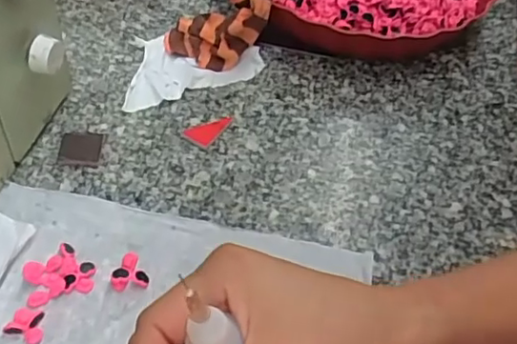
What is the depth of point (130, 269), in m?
0.368
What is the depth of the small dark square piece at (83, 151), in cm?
43.5
